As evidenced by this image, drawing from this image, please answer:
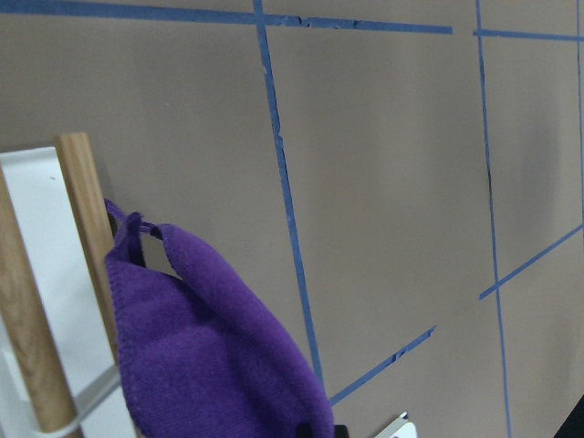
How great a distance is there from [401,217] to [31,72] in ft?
1.34

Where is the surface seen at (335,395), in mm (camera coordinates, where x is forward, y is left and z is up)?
(474, -48, -194)

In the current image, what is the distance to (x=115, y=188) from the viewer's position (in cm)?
31.8

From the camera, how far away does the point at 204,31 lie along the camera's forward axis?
0.35 m

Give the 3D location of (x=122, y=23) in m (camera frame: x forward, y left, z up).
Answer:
(0.314, 0.126, 0.147)

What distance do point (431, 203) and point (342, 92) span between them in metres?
0.21

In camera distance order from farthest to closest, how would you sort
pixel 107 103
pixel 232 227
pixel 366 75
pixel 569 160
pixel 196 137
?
pixel 569 160 → pixel 366 75 → pixel 232 227 → pixel 196 137 → pixel 107 103

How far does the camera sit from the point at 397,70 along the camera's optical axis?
1.680 feet

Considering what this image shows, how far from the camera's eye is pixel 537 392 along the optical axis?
821 mm

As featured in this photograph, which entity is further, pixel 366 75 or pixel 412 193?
pixel 412 193

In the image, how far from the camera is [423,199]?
559 mm

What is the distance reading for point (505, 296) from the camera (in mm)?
720

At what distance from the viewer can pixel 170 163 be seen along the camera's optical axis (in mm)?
343

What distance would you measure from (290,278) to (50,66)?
0.27m

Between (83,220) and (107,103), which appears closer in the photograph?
(83,220)

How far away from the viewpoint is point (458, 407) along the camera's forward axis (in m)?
0.64

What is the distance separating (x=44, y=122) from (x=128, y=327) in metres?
0.19

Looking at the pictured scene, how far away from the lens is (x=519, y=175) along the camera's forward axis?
727 millimetres

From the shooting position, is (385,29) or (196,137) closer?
(196,137)

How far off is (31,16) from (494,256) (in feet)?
2.20

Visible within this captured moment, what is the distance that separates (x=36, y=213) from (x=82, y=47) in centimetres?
12.0

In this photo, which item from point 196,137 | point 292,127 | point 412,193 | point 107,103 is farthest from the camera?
point 412,193

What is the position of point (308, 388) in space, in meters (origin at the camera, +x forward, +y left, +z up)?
(0.159, -0.006, -0.062)
